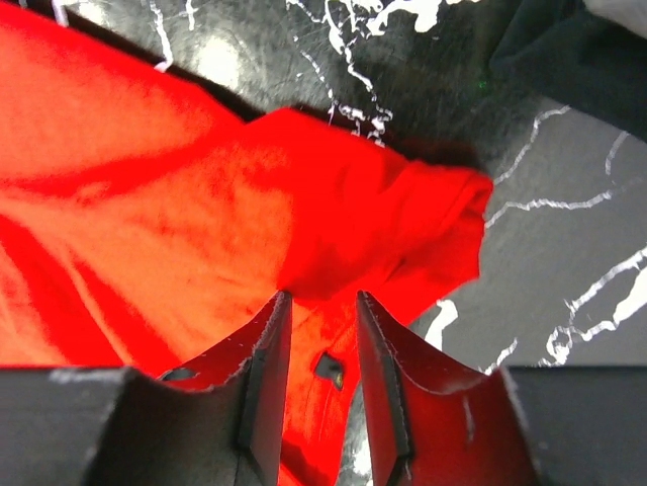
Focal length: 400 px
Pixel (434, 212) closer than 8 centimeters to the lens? No
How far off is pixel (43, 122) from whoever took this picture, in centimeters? 16.0 centimeters
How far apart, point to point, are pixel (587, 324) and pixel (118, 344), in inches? 8.5 inches
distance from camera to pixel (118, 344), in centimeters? 20.0 centimeters
